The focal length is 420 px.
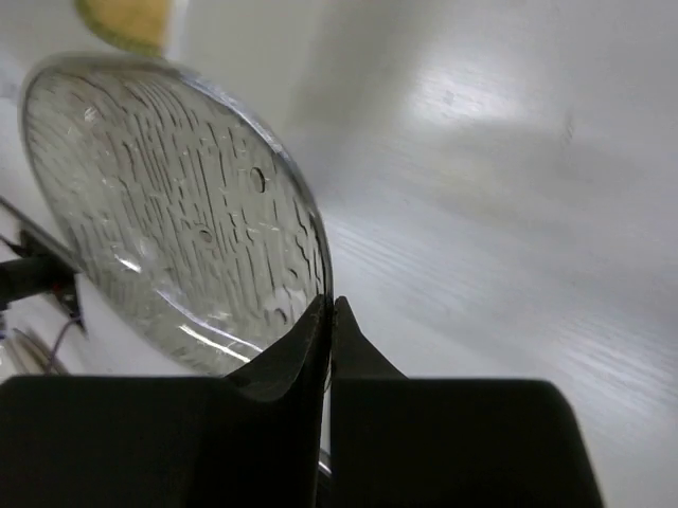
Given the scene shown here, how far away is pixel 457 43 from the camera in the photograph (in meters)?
0.25

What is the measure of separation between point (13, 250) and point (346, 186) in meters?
0.73

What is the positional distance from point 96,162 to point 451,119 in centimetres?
20.2

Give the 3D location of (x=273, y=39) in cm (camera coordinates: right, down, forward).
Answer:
(-5.9, -16.8, 32.7)

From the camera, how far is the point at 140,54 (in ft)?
1.31

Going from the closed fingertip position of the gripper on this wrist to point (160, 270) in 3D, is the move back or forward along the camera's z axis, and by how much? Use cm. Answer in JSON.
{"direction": "forward", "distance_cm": 4.5}

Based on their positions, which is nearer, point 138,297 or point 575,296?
point 138,297

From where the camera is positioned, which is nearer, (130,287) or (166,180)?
(166,180)

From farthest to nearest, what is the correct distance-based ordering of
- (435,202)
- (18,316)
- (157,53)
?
(18,316)
(157,53)
(435,202)

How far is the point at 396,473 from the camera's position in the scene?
29 mm

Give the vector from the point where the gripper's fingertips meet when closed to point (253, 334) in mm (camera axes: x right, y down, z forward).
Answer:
(-35, 17, 30)

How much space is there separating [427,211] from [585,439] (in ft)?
0.59

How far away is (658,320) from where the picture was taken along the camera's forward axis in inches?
9.00

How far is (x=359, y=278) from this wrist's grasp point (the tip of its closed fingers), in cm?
18.9

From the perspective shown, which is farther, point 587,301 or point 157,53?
point 157,53

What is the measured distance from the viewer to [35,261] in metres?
0.63

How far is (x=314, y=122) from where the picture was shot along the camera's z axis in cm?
32.6

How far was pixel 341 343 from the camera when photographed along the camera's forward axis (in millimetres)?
97

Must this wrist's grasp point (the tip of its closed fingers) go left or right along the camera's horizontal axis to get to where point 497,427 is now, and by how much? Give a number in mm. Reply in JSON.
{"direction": "right", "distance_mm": 17}

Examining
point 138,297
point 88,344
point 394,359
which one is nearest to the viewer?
point 138,297

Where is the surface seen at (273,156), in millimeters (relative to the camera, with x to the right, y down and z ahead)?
(-25, -32, 138)

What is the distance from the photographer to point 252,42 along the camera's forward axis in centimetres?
34.0

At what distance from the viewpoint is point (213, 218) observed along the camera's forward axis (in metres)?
0.16

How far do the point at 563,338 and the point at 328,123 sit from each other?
0.22 m

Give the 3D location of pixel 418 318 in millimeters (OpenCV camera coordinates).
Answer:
(53, 51, 315)

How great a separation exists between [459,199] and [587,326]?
0.362 feet

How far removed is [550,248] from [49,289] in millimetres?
729
